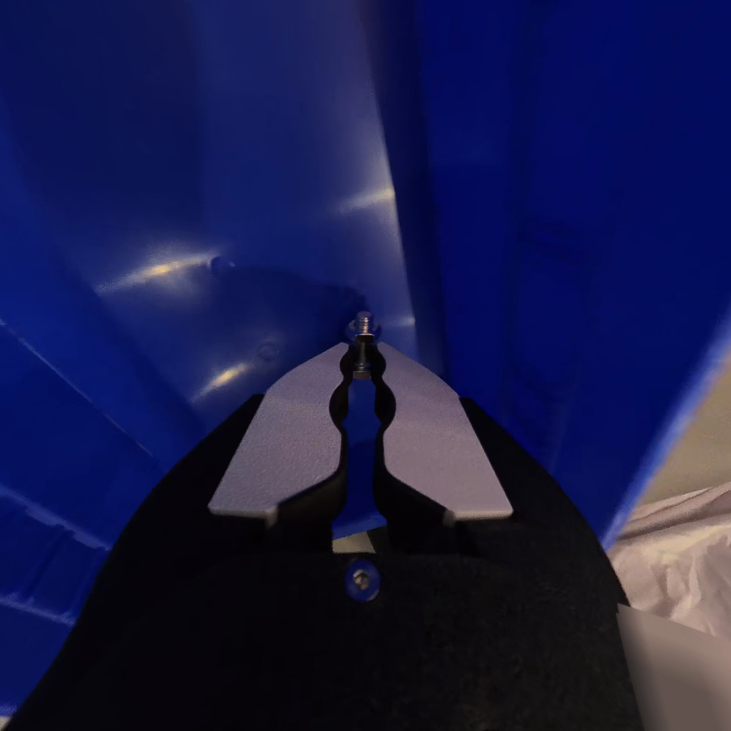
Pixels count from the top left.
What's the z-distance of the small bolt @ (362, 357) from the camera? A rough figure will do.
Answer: Around 132 mm
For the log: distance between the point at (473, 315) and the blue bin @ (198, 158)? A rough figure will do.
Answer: Around 117 mm
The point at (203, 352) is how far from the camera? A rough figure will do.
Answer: Around 150 mm
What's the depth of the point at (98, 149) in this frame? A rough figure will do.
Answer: Around 100 mm
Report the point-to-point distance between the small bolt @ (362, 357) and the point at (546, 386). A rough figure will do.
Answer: Around 69 mm
